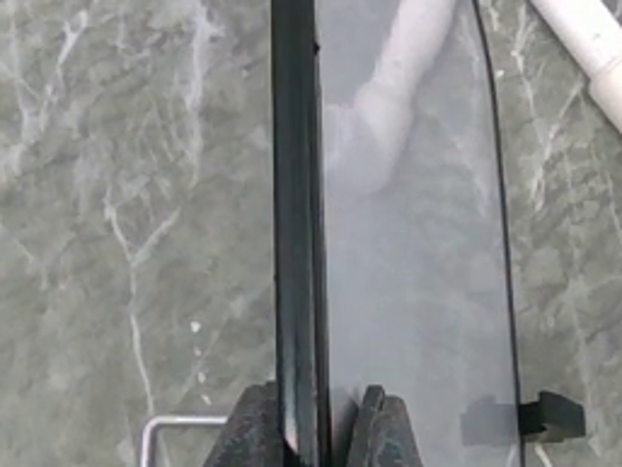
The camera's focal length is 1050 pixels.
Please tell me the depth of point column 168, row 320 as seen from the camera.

0.421 meters.

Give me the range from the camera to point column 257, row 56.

0.467 meters.

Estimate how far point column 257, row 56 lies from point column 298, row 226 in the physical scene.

0.344 meters.

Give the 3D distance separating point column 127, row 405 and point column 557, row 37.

0.253 meters.

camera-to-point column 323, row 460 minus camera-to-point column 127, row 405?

-0.293 meters.

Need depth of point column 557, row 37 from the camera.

0.480 meters.

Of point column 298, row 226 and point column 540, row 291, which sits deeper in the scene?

Point column 540, row 291.

